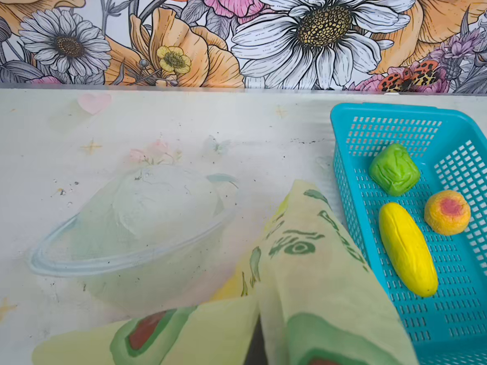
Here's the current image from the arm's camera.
Query: Starting at the middle of the photo, does the path to the ridged long yellow toy fruit at (402, 240) head towards or away from the left border?
Result: away from
Query: Suppose the picture is rotated 270 degrees clockwise. Is the ridged long yellow toy fruit at (402, 240) then in the top or bottom half?
Result: top
